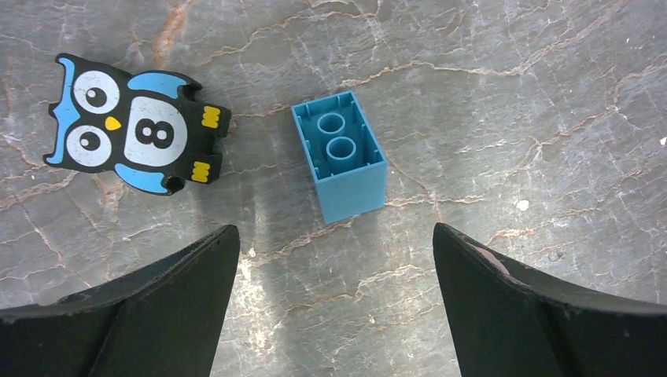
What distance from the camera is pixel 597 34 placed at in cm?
18.8

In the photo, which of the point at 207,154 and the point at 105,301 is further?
the point at 207,154

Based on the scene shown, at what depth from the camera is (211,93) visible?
16.4 cm

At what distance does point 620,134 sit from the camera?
20.0 cm

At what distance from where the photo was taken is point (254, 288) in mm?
183

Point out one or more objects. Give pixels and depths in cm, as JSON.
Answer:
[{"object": "small blue block", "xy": [340, 155], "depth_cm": 15.8}]

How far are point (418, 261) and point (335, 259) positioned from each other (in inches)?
1.90

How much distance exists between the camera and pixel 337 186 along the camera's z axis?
14.6 centimetres

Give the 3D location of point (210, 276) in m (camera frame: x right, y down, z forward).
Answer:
(-0.044, 0.030, 0.116)

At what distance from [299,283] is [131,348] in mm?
118

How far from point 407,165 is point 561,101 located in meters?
0.097

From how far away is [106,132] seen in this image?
0.140 metres

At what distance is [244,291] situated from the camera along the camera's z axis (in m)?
0.183

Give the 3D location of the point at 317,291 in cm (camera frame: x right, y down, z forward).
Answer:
(-1.2, 5.7, 18.9)

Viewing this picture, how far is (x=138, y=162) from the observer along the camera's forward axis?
0.144 m

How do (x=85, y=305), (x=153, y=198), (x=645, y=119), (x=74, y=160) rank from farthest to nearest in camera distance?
(x=645, y=119), (x=153, y=198), (x=74, y=160), (x=85, y=305)

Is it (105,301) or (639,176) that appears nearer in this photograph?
(105,301)

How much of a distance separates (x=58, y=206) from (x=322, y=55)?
14.8cm
